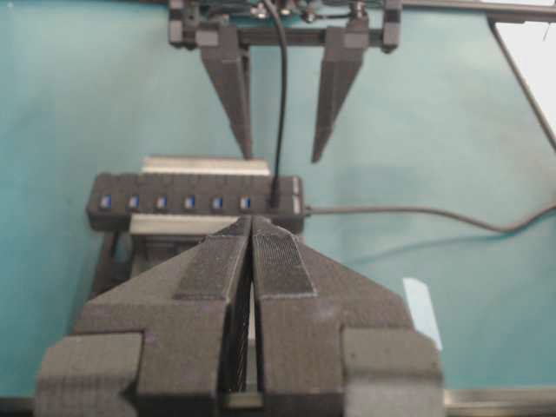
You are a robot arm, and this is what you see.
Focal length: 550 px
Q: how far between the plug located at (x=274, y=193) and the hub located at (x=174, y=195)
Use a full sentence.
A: Between the plug located at (x=274, y=193) and the hub located at (x=174, y=195), the distance is 7.4 centimetres.
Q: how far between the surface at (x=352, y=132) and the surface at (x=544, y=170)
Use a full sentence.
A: Between the surface at (x=352, y=132) and the surface at (x=544, y=170), the distance is 18.6 centimetres.
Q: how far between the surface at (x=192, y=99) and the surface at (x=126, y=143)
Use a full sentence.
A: Between the surface at (x=192, y=99) and the surface at (x=126, y=143), the distance is 9.1 centimetres.
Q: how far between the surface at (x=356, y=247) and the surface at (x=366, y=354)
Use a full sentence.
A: Between the surface at (x=356, y=247) and the surface at (x=366, y=354), the distance is 38.2 centimetres.
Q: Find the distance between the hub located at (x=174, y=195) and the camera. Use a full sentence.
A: Looking through the camera, the hub located at (x=174, y=195) is about 40.9 centimetres away.
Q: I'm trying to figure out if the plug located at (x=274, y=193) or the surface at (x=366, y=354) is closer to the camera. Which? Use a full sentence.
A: Of the plug located at (x=274, y=193) and the surface at (x=366, y=354), the one in front from the camera's view is the surface at (x=366, y=354).
